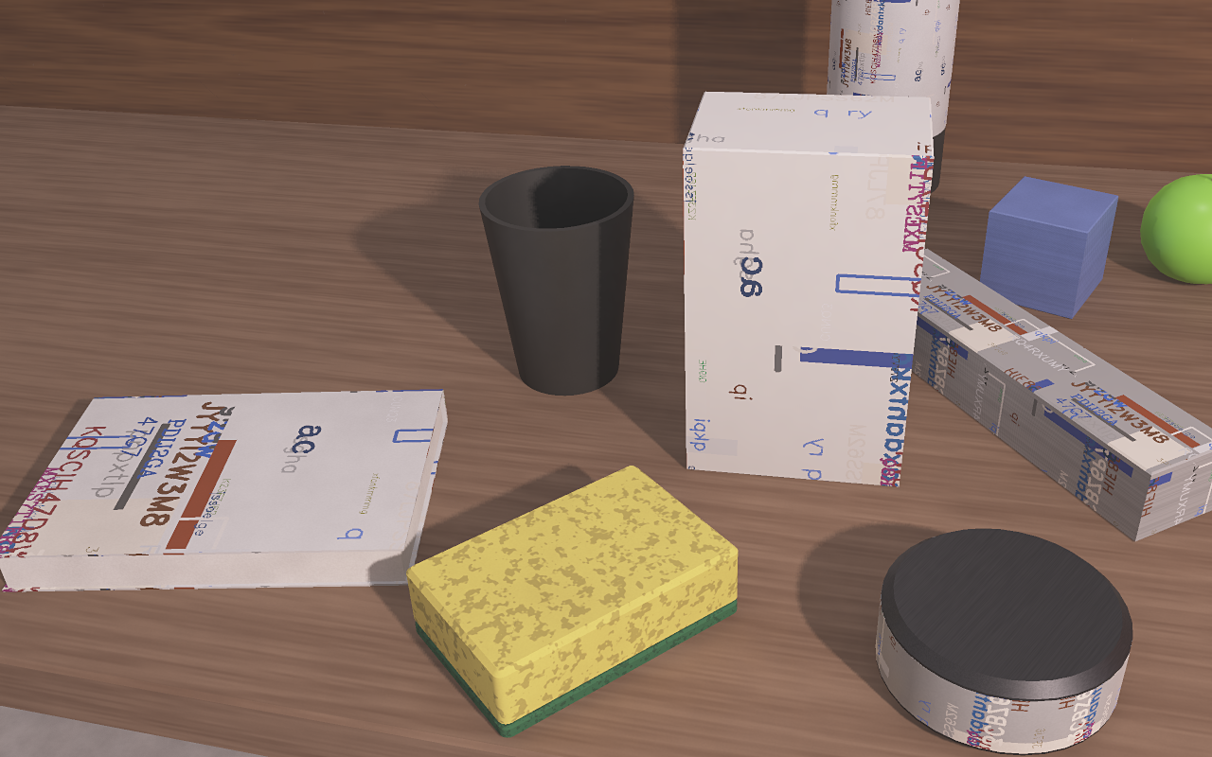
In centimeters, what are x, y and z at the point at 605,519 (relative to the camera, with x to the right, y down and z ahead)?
(0.0, 5.5, 48.3)

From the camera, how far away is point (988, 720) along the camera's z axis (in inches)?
16.09

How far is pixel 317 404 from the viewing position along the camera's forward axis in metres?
0.585

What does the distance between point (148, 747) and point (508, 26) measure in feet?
3.327

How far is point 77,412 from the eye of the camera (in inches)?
24.59

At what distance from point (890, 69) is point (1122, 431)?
0.311 meters

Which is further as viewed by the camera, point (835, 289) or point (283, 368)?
point (283, 368)

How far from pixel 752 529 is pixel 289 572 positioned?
0.193m

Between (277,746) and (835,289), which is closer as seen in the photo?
(277,746)

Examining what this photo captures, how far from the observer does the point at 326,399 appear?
588 millimetres

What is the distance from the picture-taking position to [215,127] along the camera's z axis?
0.953 metres

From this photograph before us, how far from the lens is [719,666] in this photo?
45.9cm

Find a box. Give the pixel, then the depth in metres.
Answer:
[803,281], 0.497 metres

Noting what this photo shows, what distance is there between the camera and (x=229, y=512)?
51.9cm

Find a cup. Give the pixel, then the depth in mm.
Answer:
(561, 272), 569 mm

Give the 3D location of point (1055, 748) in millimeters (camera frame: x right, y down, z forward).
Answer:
(151, 124, 414)

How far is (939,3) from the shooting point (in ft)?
2.368

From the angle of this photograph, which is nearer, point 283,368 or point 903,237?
point 903,237

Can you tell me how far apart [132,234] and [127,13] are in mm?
412
